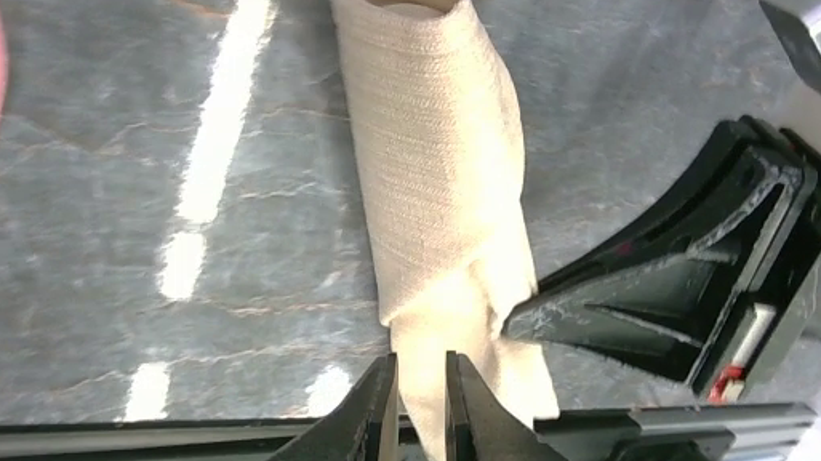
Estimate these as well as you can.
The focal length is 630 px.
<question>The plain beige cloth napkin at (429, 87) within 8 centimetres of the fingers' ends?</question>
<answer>No.</answer>
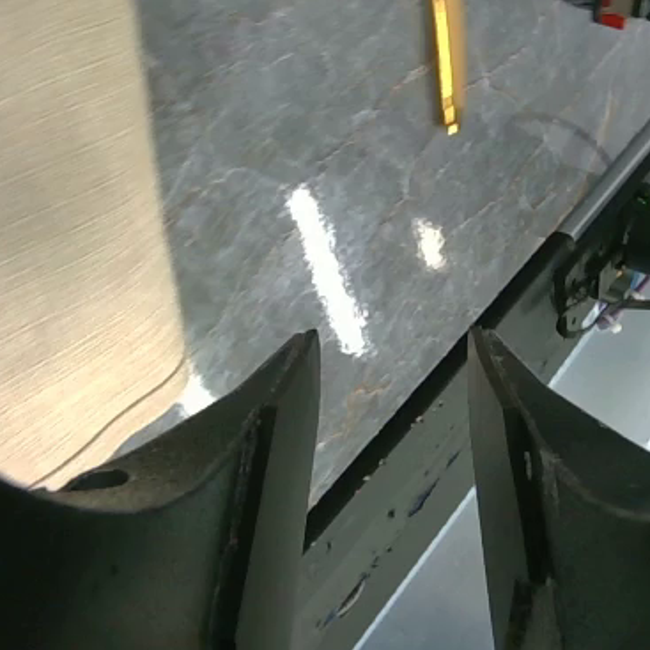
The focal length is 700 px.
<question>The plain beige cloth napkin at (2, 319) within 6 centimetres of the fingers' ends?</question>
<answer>No.</answer>
